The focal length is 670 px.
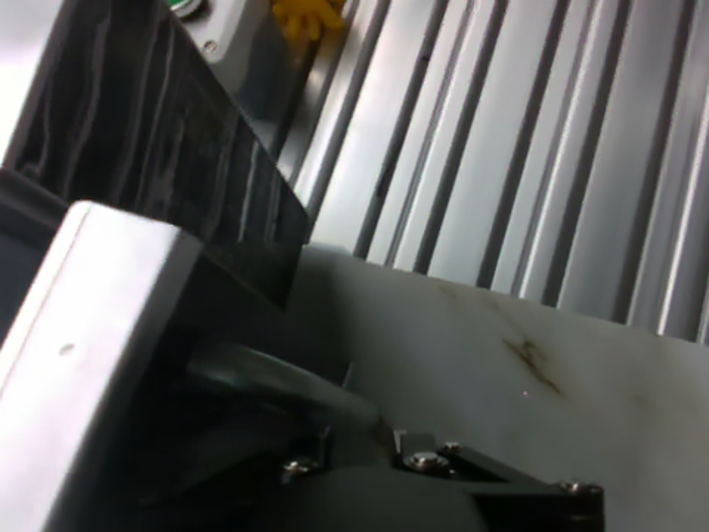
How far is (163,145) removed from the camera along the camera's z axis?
0.223 meters

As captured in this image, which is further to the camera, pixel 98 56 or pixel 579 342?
pixel 579 342

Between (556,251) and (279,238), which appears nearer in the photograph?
(279,238)

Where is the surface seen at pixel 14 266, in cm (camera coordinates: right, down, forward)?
(-10.2, 0.0, 20.3)

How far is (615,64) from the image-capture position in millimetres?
432

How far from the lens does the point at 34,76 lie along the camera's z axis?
0.165 meters

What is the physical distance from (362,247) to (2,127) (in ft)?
0.918

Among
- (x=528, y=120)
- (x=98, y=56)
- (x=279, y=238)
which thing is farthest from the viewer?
(x=528, y=120)

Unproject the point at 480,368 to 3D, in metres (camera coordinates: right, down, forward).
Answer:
(0.074, 0.060, 0.388)

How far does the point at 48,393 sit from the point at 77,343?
0.011 metres

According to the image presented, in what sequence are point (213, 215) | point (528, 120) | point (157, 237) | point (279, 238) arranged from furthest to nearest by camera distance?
point (528, 120) > point (279, 238) > point (213, 215) > point (157, 237)

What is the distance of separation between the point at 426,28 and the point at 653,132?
16.7 cm

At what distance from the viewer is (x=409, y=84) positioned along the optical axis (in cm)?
45.2

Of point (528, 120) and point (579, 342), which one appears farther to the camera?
point (528, 120)

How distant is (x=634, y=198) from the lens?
405 mm

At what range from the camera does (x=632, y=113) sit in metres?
0.421

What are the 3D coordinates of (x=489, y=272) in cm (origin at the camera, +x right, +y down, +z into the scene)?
(8.3, 0.4, 40.7)

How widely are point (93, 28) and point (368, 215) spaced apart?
26.5cm

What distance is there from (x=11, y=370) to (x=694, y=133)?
40.4 centimetres

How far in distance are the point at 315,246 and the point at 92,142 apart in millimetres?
250

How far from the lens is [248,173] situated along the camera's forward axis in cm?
30.0

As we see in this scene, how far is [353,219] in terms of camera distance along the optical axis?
0.431 metres

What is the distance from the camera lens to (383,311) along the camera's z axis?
1.334 feet
